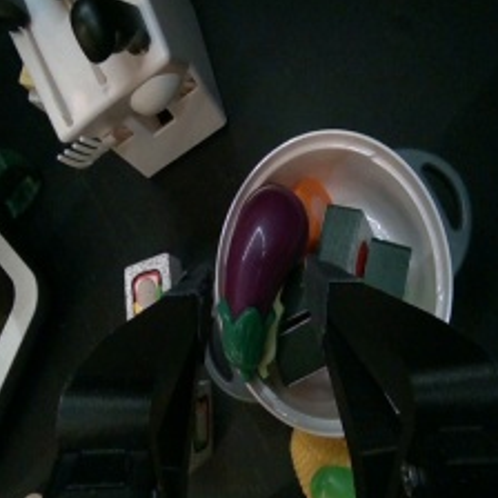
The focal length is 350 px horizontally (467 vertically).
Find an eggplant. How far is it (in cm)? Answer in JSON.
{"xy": [267, 241], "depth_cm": 17.1}
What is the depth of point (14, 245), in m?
0.276
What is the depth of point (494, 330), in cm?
18.8
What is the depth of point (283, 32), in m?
0.261
